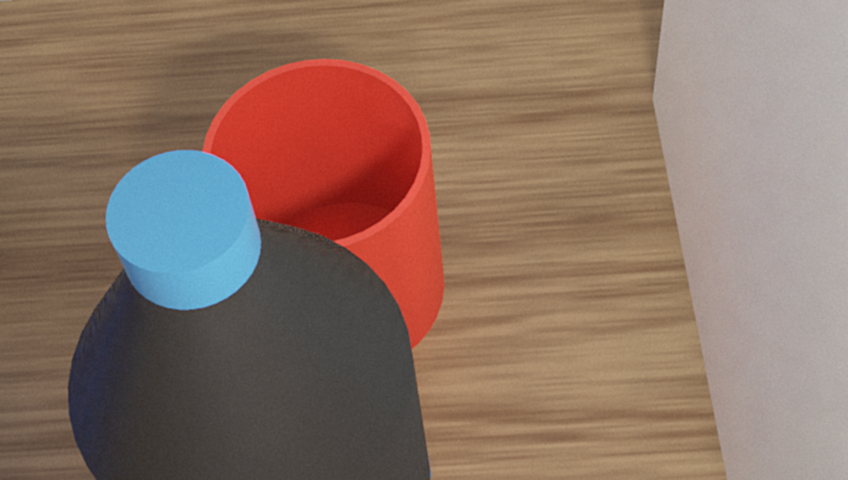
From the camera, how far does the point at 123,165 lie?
697 mm

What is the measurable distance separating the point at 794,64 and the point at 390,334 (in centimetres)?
14.4

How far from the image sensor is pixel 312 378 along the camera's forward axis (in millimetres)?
346

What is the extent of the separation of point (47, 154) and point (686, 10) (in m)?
0.30

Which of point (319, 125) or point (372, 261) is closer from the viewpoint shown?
point (372, 261)

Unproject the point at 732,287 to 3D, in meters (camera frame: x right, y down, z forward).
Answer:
(0.113, 0.017, 0.550)

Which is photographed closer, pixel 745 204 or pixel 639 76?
pixel 745 204

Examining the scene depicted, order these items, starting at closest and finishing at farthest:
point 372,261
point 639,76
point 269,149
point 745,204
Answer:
point 745,204
point 372,261
point 269,149
point 639,76

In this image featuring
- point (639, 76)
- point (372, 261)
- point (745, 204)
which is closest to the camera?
point (745, 204)

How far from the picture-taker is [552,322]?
643 millimetres

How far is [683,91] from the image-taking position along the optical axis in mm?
613

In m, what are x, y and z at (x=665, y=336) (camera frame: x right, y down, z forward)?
(0.102, 0.041, 0.636)

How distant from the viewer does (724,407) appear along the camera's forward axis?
0.59 m

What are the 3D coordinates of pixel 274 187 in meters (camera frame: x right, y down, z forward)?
(-0.064, -0.022, 0.643)

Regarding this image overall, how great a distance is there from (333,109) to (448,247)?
9.0 cm

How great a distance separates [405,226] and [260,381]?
0.747 feet

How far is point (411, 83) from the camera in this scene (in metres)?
0.71

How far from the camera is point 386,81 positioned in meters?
0.58

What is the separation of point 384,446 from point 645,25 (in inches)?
15.81

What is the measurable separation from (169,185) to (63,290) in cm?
36.6

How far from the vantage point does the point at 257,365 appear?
33.5 cm

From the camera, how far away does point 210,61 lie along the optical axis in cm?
72.5
